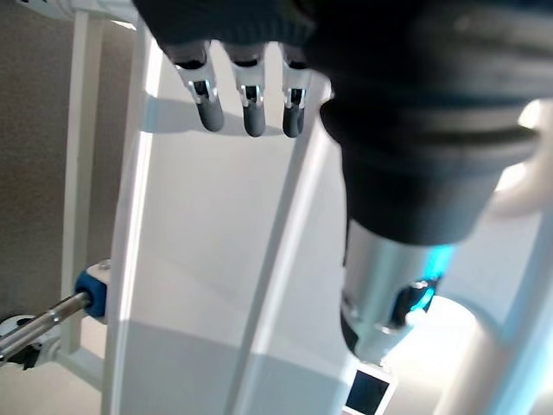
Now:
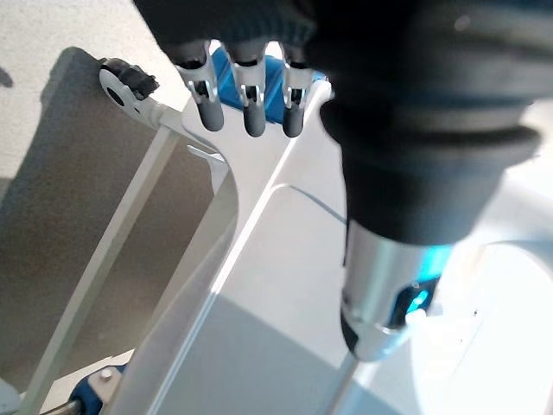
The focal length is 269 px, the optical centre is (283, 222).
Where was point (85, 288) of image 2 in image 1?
[71, 216]
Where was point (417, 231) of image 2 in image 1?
on the gripper
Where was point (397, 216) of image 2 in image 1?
on the gripper
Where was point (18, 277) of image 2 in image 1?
[6, 225]
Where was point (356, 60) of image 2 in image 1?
on the gripper
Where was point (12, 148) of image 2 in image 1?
out of view
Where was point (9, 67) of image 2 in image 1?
out of view
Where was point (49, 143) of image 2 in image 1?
out of view
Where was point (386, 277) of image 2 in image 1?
on the gripper
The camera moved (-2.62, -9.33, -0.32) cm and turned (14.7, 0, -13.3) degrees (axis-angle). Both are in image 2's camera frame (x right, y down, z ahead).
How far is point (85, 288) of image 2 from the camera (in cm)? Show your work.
Match in image 1: (71, 216)
Lens distortion: small
Corrected for the turn = (71, 216) rotated by (-14.7, 0, 13.3) degrees = (69, 236)
Shift in y = 236 − 288 = -52 px
Pixels from centre = 236 − 222 = 14 px
Depth = (focal length × move down − pixels from centre × move ahead) ÷ shift = (269 × (-9.33) − 14 × (-0.32)) ÷ (-52) = (-2509.77 − (-4.48)) ÷ (-52) = -2505.29 ÷ (-52) = 48.2 cm
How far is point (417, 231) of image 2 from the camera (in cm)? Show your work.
Match in image 1: it moves with the camera, so can't triangulate
Depth by eye ≈ 6.3 cm
